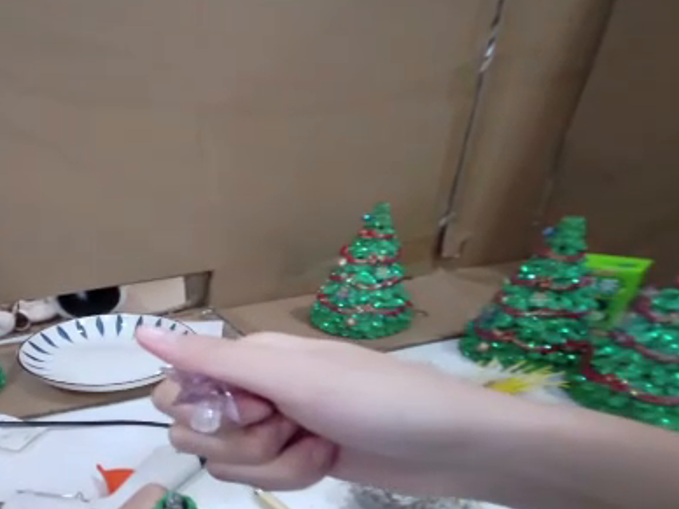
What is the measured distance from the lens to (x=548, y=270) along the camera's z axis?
0.560 m

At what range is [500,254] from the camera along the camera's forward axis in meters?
0.894

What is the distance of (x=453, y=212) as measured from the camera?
808 mm

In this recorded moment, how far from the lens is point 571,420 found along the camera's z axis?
183mm

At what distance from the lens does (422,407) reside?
16.7cm

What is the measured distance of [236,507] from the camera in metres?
0.333

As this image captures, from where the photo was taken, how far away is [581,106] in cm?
81.8

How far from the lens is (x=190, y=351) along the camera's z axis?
163 mm

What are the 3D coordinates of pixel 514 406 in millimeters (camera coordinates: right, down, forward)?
(46, 57, 176)

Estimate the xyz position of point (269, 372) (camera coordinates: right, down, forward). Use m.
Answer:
(-0.018, 0.045, 0.162)

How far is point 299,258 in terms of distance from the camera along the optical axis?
703 millimetres

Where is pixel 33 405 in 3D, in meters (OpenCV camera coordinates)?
(-0.256, 0.173, 0.419)
